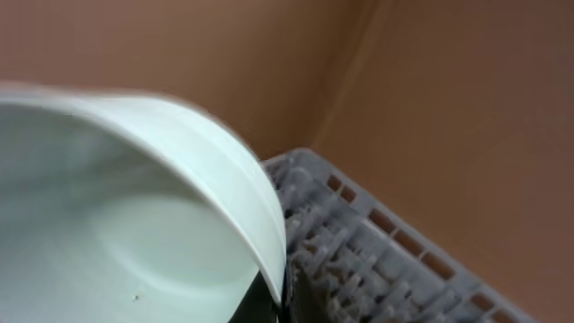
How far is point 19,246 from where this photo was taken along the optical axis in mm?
111

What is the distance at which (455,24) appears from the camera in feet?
1.721

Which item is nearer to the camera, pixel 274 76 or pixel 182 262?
pixel 182 262

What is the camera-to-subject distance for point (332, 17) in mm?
505

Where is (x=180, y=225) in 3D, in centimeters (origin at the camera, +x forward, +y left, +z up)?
(13.7, 4.8, -2.9)

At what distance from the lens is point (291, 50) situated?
476 mm

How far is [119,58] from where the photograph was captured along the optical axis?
284mm

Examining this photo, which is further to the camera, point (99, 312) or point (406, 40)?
point (406, 40)

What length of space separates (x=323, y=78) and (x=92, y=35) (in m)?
0.431

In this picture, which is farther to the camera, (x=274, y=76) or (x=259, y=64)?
(x=274, y=76)

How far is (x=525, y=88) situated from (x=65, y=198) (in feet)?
1.994

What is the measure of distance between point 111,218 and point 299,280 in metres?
0.100

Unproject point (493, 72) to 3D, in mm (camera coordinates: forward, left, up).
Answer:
(507, -340, 146)

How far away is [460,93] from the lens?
54.1 centimetres

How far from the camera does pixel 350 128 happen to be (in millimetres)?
676

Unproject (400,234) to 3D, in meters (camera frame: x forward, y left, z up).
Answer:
(0.507, -0.187, -0.122)

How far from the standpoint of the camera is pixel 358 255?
1.698ft

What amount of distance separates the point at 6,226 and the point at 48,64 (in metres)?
0.194

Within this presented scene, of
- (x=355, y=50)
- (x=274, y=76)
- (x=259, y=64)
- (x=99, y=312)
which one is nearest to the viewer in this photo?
(x=99, y=312)

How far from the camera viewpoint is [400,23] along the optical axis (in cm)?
57.4

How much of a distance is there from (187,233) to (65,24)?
0.708 ft

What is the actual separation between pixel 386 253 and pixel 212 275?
0.435 metres

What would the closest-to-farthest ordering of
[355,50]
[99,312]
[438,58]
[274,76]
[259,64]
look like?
[99,312], [259,64], [274,76], [438,58], [355,50]
